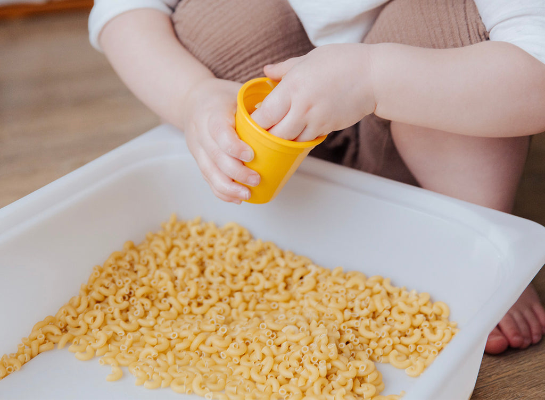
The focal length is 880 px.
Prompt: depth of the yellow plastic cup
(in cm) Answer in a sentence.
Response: The distance between the lens and the yellow plastic cup is 56.1cm.

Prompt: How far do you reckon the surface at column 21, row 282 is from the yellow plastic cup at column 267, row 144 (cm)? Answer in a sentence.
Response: From the surface at column 21, row 282 to the yellow plastic cup at column 267, row 144 it is 21.4cm.

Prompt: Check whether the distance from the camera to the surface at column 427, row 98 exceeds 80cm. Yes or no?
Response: No.

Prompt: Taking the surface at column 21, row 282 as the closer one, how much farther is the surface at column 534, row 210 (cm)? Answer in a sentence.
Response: Along the optical axis, the surface at column 534, row 210 is offset behind the surface at column 21, row 282 by 16.2cm.

